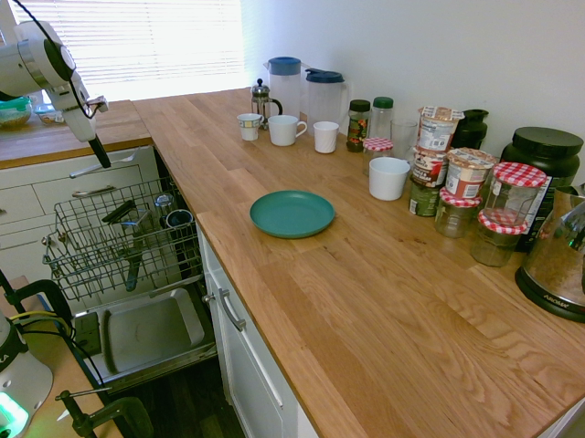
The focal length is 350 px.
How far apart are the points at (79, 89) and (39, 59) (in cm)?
12.3
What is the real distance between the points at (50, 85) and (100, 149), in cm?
20.9
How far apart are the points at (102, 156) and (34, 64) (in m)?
0.281
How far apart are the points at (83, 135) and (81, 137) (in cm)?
0.6
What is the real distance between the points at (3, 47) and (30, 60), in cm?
6.3
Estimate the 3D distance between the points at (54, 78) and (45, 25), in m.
0.141
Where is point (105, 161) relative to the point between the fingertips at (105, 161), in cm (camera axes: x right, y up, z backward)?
0.5, -0.1, 0.9
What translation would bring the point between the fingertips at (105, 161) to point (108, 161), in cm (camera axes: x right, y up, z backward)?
1.1, 0.1, 0.7
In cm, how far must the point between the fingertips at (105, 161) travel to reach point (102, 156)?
2.4
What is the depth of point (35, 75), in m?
0.724
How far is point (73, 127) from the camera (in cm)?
82.3
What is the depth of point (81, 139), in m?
0.842
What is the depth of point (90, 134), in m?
0.844
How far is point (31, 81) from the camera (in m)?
0.731
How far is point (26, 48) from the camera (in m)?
0.710
